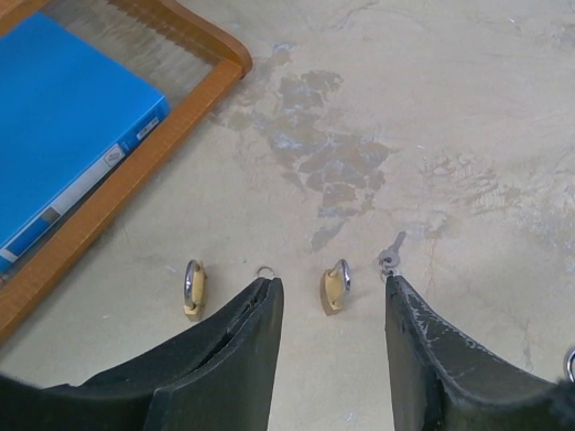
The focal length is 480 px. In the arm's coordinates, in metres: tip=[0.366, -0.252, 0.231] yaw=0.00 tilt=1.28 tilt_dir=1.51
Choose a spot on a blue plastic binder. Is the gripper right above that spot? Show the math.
Blue plastic binder: at (15, 137)
Where the gripper would land: (287, 368)
Error right in the picture ≈ -0.199 m
Error up in the picture ≈ 0.141 m
Picture right, in the arm's axes = (cos(yaw), sin(yaw)) = (cos(0.00), sin(0.00)) = (1.000, 0.000)
Picture up, in the arm's axes = (-sin(yaw), cos(yaw)) = (0.000, 1.000)
Move = error right * picture right + error up * picture up = -0.199 * (1.000, 0.000) + 0.141 * (0.000, 1.000) = (-0.199, 0.141) m
Goal = tip + move = (0.366, -0.252) + (-0.199, 0.141) = (0.167, -0.111) m
Distance to move = sqrt((-0.199)^2 + 0.141^2) = 0.244 m
Lined up (within 0.02 m)? 0.244 >= 0.02, so no
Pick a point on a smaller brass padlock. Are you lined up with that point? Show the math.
Smaller brass padlock: at (334, 288)
Where the gripper would land: (287, 368)
Error right in the picture ≈ 0.028 m
Error up in the picture ≈ 0.054 m
Picture right, in the arm's axes = (cos(yaw), sin(yaw)) = (cos(0.00), sin(0.00)) = (1.000, 0.000)
Picture up, in the arm's axes = (-sin(yaw), cos(yaw)) = (0.000, 1.000)
Move = error right * picture right + error up * picture up = 0.028 * (1.000, 0.000) + 0.054 * (0.000, 1.000) = (0.028, 0.054) m
Goal = tip + move = (0.366, -0.252) + (0.028, 0.054) = (0.394, -0.198) m
Distance to move = sqrt(0.028^2 + 0.054^2) = 0.061 m
Lined up (within 0.02 m)? 0.061 >= 0.02, so no
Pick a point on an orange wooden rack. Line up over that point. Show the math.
Orange wooden rack: at (160, 148)
Where the gripper would land: (287, 368)
Error right in the picture ≈ -0.107 m
Error up in the picture ≈ 0.152 m
Picture right, in the arm's axes = (cos(yaw), sin(yaw)) = (cos(0.00), sin(0.00)) = (1.000, 0.000)
Picture up, in the arm's axes = (-sin(yaw), cos(yaw)) = (0.000, 1.000)
Move = error right * picture right + error up * picture up = -0.107 * (1.000, 0.000) + 0.152 * (0.000, 1.000) = (-0.107, 0.152) m
Goal = tip + move = (0.366, -0.252) + (-0.107, 0.152) = (0.259, -0.100) m
Distance to move = sqrt((-0.107)^2 + 0.152^2) = 0.186 m
Already lined up (within 0.02 m)? 0.186 >= 0.02, so no
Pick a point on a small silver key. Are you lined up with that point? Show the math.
Small silver key: at (390, 258)
Where the gripper would land: (287, 368)
Error right in the picture ≈ 0.077 m
Error up in the picture ≈ 0.087 m
Picture right, in the arm's axes = (cos(yaw), sin(yaw)) = (cos(0.00), sin(0.00)) = (1.000, 0.000)
Picture up, in the arm's axes = (-sin(yaw), cos(yaw)) = (0.000, 1.000)
Move = error right * picture right + error up * picture up = 0.077 * (1.000, 0.000) + 0.087 * (0.000, 1.000) = (0.077, 0.087) m
Goal = tip + move = (0.366, -0.252) + (0.077, 0.087) = (0.443, -0.165) m
Distance to move = sqrt(0.077^2 + 0.087^2) = 0.116 m
Lined up (within 0.02 m)? 0.116 >= 0.02, so no
